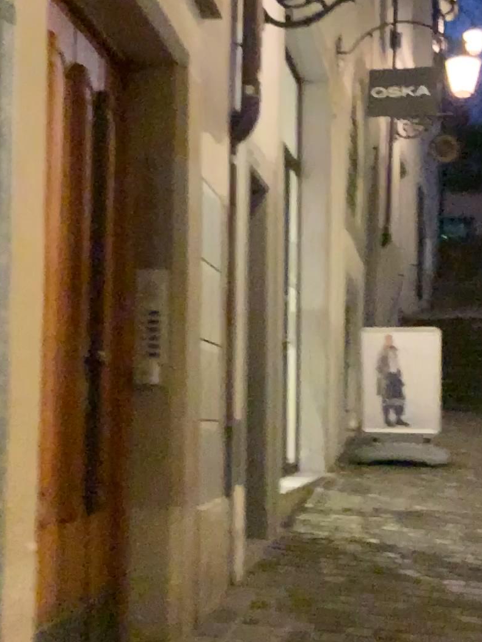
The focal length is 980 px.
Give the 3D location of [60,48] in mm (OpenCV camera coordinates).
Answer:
(-531, -803, 2913)

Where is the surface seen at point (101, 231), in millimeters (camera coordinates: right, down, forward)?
(-476, -305, 3360)

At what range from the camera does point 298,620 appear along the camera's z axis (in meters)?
3.78

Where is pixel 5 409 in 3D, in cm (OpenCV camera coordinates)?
(-47, 18, 195)

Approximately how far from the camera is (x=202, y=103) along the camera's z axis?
3.86 metres

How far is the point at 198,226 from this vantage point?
12.4 feet

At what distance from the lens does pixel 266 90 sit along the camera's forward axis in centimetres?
485

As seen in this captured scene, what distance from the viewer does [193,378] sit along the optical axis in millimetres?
3726

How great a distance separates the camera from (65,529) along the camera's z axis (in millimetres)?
2996

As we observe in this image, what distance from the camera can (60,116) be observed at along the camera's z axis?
2906 mm

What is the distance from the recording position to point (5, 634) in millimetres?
1917

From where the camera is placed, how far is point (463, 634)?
3649 mm
